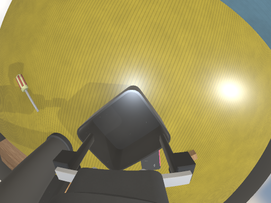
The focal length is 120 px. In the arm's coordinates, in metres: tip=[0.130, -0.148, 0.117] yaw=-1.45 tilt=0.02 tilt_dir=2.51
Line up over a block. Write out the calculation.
Block: at (193, 155)
Going straight down, the gripper lands at: (130, 110)
Gap right in the picture: about 0.166 m
Gap up in the picture: about -0.127 m
Picture right, in the arm's axes = (cos(yaw), sin(yaw)) = (cos(-1.45), sin(-1.45)) = (0.121, -0.993)
Picture up, in the arm's axes = (-sin(yaw), cos(yaw)) = (0.993, 0.121)
Move = gap right * picture right + gap up * picture up = 0.166 * (0.121, -0.993) + (-0.127) * (0.993, 0.121) = (-0.106, -0.180) m
Target = tip + move = (0.130, -0.148) + (-0.106, -0.180) = (0.024, -0.328) m
Distance to move = sqrt((-0.106)^2 + (-0.180)^2) = 0.209 m
Lined up to begin with (within 0.02 m)? 0.209 >= 0.02, so no
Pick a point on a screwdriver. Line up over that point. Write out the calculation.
Screwdriver: at (25, 88)
Going straight down, the gripper lands at: (130, 110)
Gap right in the picture: about -0.306 m
Gap up in the picture: about 0.065 m
Picture right, in the arm's axes = (cos(yaw), sin(yaw)) = (cos(-1.45), sin(-1.45)) = (0.121, -0.993)
Picture up, in the arm's axes = (-sin(yaw), cos(yaw)) = (0.993, 0.121)
Move = gap right * picture right + gap up * picture up = -0.306 * (0.121, -0.993) + 0.065 * (0.993, 0.121) = (0.028, 0.312) m
Target = tip + move = (0.130, -0.148) + (0.028, 0.312) = (0.158, 0.164) m
Distance to move = sqrt(0.028^2 + 0.312^2) = 0.313 m
Lined up to begin with (within 0.02 m)? 0.313 >= 0.02, so no
